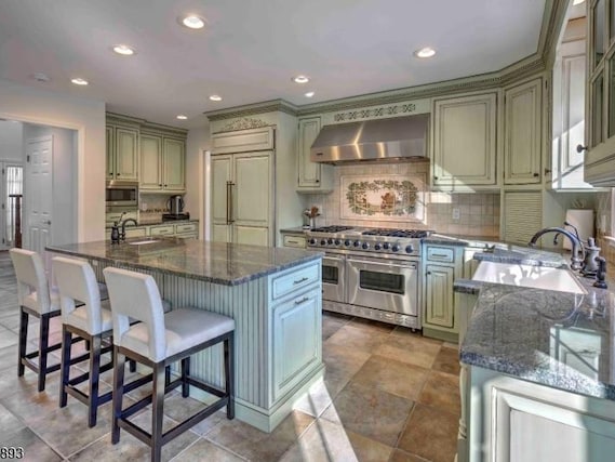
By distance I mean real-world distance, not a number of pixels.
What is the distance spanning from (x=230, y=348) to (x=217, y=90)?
2.83 metres

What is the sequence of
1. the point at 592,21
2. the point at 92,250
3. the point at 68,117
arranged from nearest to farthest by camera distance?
the point at 592,21 → the point at 92,250 → the point at 68,117

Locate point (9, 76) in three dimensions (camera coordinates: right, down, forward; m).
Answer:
(-2.79, -1.45, 3.40)

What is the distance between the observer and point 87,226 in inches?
164

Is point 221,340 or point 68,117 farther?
point 68,117

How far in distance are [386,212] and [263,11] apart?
2.64 metres

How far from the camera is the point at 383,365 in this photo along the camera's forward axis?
2.84 meters

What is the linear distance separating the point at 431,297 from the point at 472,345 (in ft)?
8.31

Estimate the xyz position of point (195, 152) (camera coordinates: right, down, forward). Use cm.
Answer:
(-187, -131, 601)

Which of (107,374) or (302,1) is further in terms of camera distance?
(107,374)

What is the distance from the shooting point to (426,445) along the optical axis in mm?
1912

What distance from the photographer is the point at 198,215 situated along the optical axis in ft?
20.0

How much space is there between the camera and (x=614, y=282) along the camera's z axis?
1.68 m

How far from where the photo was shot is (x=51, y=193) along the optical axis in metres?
4.55

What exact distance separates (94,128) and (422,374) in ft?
14.1

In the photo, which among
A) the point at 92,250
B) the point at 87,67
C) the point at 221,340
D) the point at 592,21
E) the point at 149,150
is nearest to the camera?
the point at 592,21

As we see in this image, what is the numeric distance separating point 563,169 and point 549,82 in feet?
2.22

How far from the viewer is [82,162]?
4107 millimetres

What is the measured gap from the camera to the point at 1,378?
258 cm

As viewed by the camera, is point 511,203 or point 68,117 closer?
point 511,203

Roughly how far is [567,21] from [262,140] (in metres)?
3.10

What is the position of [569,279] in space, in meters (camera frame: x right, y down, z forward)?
(1.44, 0.27, 1.97)

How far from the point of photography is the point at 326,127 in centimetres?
424
